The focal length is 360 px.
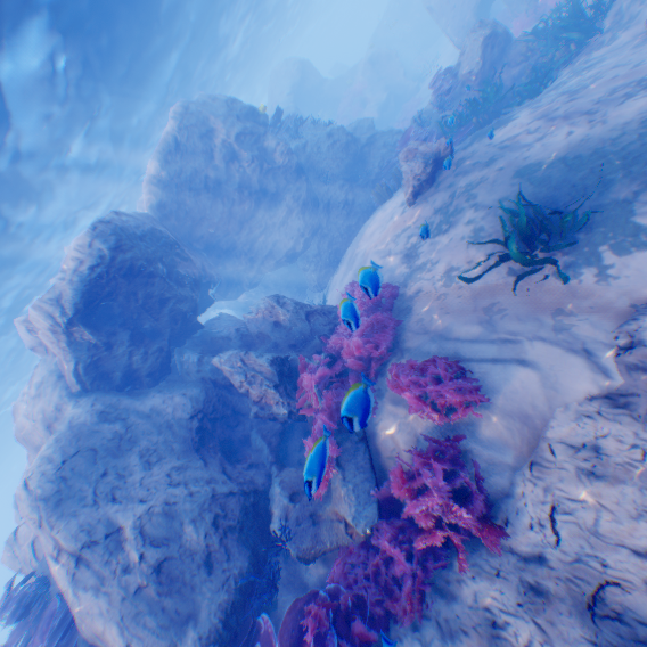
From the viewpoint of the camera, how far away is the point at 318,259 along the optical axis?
16264 mm

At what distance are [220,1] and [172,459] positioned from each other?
898 inches

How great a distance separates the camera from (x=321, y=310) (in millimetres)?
10121

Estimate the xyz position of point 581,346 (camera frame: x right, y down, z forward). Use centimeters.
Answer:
(344, 30, 500)

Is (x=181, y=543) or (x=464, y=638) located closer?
(x=464, y=638)

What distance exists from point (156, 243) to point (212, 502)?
24.1ft

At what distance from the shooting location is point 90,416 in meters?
8.15

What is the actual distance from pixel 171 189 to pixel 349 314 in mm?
11295

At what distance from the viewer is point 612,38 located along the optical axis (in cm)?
974

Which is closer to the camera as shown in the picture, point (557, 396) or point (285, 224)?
point (557, 396)

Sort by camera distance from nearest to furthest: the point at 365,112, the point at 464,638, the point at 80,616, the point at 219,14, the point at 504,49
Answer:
the point at 464,638, the point at 80,616, the point at 504,49, the point at 219,14, the point at 365,112

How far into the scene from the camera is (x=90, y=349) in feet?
29.5

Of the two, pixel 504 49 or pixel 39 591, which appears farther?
pixel 504 49

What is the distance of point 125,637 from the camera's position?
18.9 ft

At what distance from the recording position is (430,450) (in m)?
5.28

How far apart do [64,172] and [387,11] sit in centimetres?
3617

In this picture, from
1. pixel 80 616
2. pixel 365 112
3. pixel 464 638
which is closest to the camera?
pixel 464 638

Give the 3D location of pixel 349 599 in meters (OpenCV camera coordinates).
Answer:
(0.32, 3.56, 4.86)

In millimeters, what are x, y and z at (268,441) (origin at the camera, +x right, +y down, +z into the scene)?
(-1307, 2738, 8591)

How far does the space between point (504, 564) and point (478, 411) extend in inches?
69.7

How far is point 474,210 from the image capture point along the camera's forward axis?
295 inches

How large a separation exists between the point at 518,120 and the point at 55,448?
12.7 m

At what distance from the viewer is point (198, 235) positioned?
13.8 m
